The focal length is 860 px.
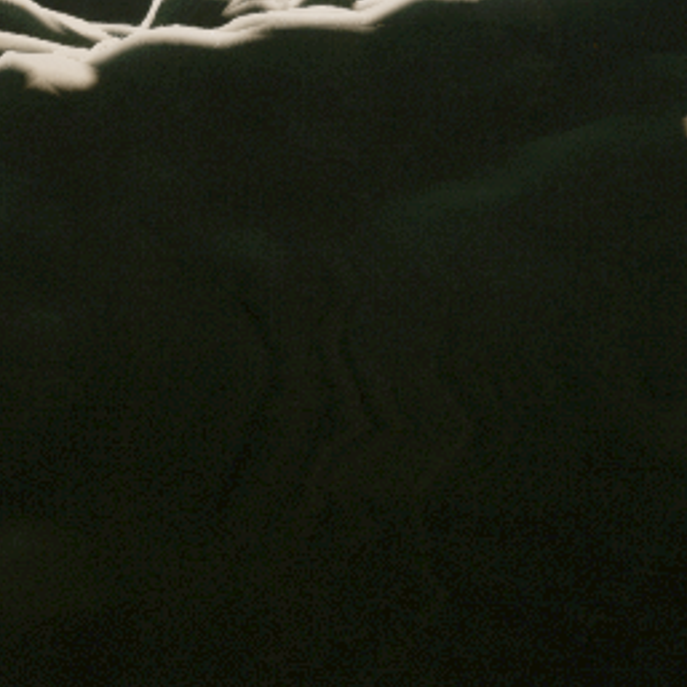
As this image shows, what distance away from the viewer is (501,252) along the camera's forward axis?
7338mm

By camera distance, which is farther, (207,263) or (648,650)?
(207,263)

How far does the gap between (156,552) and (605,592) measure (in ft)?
15.0

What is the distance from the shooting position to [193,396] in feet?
32.5

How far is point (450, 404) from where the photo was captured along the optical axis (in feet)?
26.5

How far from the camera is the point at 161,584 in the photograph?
8.98m

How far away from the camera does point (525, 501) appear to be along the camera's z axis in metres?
7.31

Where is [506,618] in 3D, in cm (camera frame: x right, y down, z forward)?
(149, 245, 754)

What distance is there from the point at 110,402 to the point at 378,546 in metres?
3.51

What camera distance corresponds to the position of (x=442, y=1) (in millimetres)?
8155

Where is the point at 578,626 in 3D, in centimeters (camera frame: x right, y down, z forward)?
(199, 237, 696)

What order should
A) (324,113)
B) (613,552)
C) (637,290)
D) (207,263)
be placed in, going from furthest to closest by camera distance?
(207,263)
(324,113)
(613,552)
(637,290)

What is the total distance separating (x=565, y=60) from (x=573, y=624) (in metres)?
5.31

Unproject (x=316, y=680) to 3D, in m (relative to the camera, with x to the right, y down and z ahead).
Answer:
(-0.15, 3.03, 8.07)

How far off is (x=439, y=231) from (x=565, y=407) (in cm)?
190

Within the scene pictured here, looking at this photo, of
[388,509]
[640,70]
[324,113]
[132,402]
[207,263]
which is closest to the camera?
[640,70]

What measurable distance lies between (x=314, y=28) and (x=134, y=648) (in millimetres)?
6040

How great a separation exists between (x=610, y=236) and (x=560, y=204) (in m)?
0.49

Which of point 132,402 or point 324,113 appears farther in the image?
point 132,402

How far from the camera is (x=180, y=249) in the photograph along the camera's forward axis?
30.6ft

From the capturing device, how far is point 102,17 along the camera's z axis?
33079 mm

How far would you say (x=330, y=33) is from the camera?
8341 millimetres
